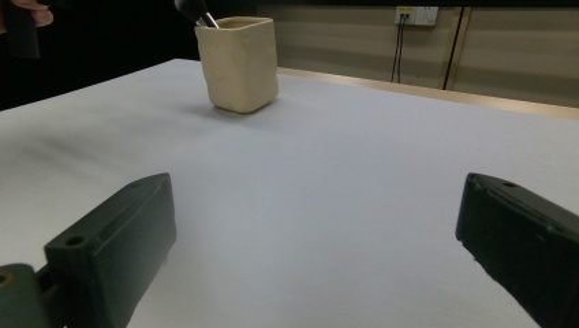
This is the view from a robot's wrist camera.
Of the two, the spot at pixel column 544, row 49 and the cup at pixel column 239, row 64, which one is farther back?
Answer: spot at pixel column 544, row 49
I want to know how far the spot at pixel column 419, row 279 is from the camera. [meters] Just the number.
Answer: 0.179
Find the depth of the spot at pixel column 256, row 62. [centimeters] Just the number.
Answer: 37.0
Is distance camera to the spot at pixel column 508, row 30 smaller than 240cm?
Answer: yes
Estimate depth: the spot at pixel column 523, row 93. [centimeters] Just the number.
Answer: 123.3
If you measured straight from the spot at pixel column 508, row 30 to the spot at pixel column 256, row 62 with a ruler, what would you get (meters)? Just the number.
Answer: 1.272
